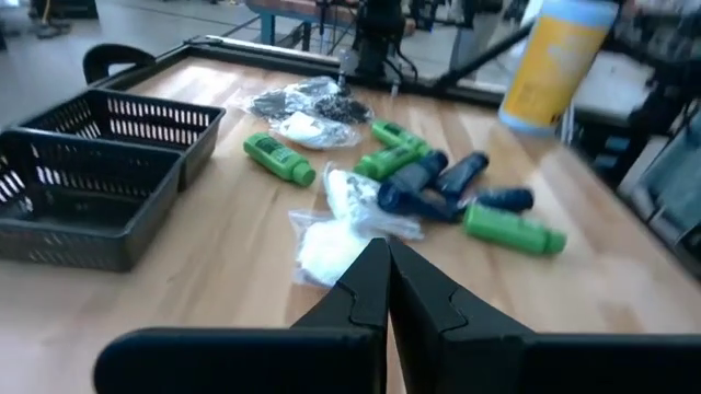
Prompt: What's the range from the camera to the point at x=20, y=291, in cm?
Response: ~24.8 cm

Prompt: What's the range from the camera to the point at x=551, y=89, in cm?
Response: ~61.5 cm

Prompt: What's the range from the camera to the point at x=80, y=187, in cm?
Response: ~33.9 cm

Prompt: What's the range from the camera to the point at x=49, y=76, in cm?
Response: ~276.2 cm

